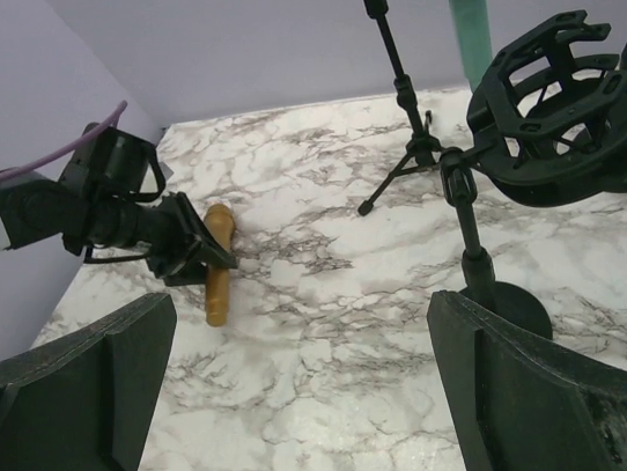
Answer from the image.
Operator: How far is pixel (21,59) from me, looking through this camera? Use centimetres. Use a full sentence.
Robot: The camera is separated from pixel (21,59) by 79.6 centimetres.
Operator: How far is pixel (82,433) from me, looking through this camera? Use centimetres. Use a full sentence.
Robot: The camera is separated from pixel (82,433) by 9.2 centimetres.
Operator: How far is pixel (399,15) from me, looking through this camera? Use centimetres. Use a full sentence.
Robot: The camera is separated from pixel (399,15) by 65.0 centimetres.
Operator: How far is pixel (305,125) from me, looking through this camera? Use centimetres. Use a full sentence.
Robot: The camera is separated from pixel (305,125) by 80.8 centimetres.
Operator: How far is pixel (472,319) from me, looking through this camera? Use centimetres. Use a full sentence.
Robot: The camera is separated from pixel (472,319) by 11.1 centimetres.
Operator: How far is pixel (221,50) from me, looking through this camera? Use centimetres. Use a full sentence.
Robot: The camera is separated from pixel (221,50) by 80.9 centimetres.
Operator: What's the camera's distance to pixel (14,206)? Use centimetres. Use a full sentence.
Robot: Looking through the camera, pixel (14,206) is about 40.2 centimetres away.
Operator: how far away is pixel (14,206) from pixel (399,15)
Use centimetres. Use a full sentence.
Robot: Pixel (399,15) and pixel (14,206) are 54.4 centimetres apart.
